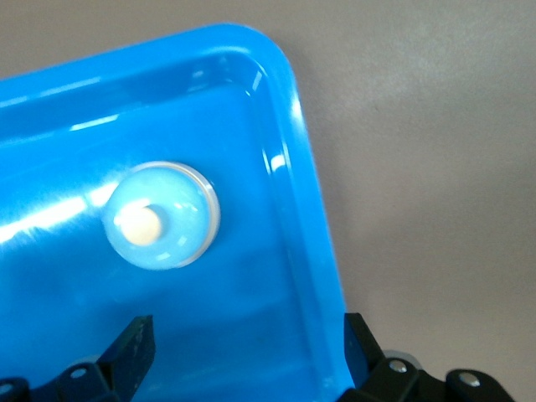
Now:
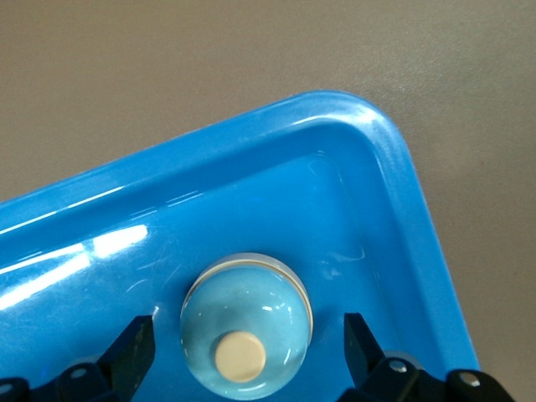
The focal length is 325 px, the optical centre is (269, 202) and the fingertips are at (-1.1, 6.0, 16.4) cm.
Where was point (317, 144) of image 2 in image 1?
[231, 74]
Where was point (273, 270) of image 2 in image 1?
[183, 172]
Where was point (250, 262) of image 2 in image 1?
[169, 166]
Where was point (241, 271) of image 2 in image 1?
[156, 168]
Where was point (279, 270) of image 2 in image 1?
[190, 173]
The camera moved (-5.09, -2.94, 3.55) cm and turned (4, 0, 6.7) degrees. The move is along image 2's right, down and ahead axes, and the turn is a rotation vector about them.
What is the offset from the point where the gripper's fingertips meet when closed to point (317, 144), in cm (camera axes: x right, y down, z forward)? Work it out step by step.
Match in image 1: (231, 74)
Lens distortion: small
With the camera's turn undone = (231, 74) rotated by (-4, 0, -6.7) degrees = (219, 105)
Parallax in x = 219 - 317 = -98 px
Pixels from centre = 219 - 269 = -50 px
Depth = (focal length * move right - pixels from centre * move ahead) / parallax = (325 * (-5.09) - (-50) * 3.55) / (-98) = (-1654.25 - (-177.5)) / (-98) = -1476.75 / (-98) = 15.1 cm
Right of the camera = (x - centre x) * depth / focal length = (317 - 269) * 15.1 / 325 = 2.2 cm
Down from the camera = (y - centre y) * depth / focal length = (144 - 202) * 15.1 / 325 = -2.7 cm
From the fingertips = (right, down, depth) - fingertips = (2.2, -2.7, 15.1) - (-1.1, 6.0, 16.4) = (3.3, -8.7, -1.3) cm
Between the fingers? no
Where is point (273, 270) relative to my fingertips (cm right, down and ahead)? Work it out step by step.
Match in image 1: (183, 172)
Lens distortion: small
With the camera's turn undone = (183, 172) rotated by (-4, 0, -6.7) degrees = (182, 205)
Parallax in x = 182 - 273 = -91 px
Pixels from centre = 182 - 269 = -87 px
Depth = (focal length * move right - pixels from centre * move ahead) / parallax = (325 * (-5.09) - (-87) * 3.55) / (-91) = (-1654.25 - (-308.85)) / (-91) = -1345.4 / (-91) = 14.8 cm
Right of the camera = (x - centre x) * depth / focal length = (273 - 269) * 14.8 / 325 = 0.2 cm
Down from the camera = (y - centre y) * depth / focal length = (270 - 202) * 14.8 / 325 = 3.1 cm
From the fingertips = (right, down, depth) - fingertips = (0.2, 3.1, 14.8) - (-1.1, 6.0, 16.4) = (1.3, -2.9, -1.6) cm
Between the fingers? no
